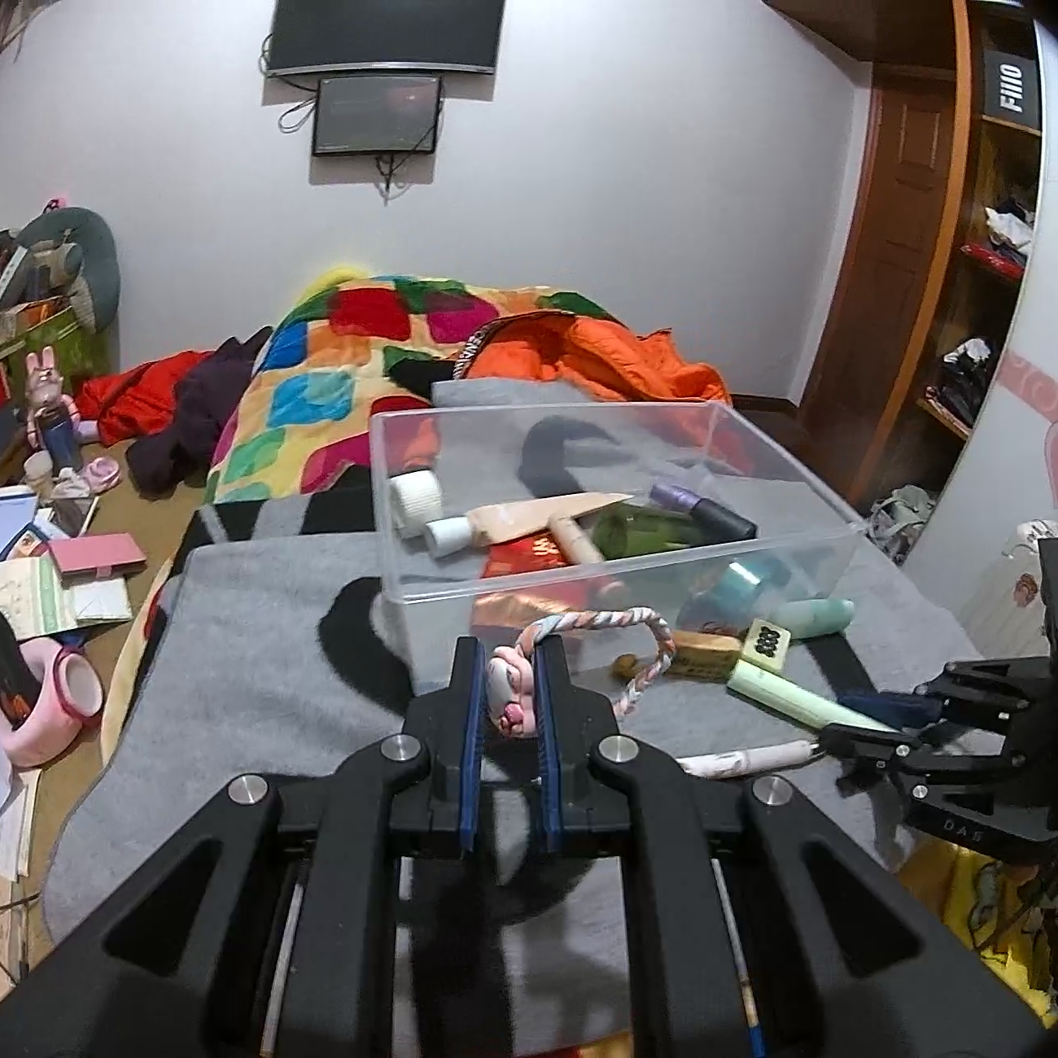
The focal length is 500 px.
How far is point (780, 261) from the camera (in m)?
1.827
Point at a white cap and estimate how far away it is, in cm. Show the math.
Location: (414, 494)
Edge pixels: (412, 472), (420, 534)
Apparent span = sqrt((420 - 412)^2 + (534 - 472)^2) = 63 px
Real span: about 3.8 cm
Distance = focal length * real span / apparent span = 500 * 3.8 / 63 = 30.2 cm
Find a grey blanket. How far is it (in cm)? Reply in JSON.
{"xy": [242, 692], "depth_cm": 20.6}
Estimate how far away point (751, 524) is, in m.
0.304
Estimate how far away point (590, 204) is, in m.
1.548
